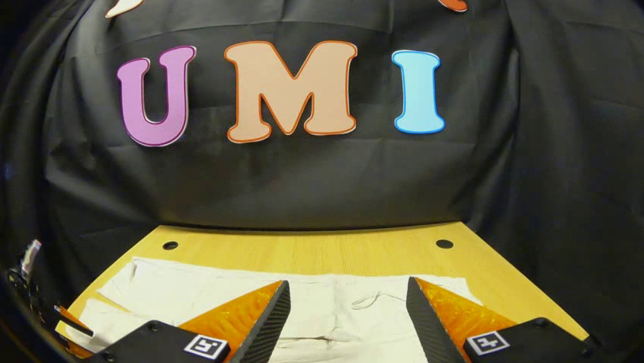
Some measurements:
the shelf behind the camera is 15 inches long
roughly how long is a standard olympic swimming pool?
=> an olympic swimming pool is 50 metres long.
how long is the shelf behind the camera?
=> the shelf behind the camera is 15 inches long.
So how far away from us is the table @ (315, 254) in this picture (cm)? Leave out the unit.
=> 62
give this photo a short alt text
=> gripper over a cloth-covered table, colourful letters behind
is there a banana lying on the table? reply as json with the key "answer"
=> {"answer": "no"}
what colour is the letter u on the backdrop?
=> purple
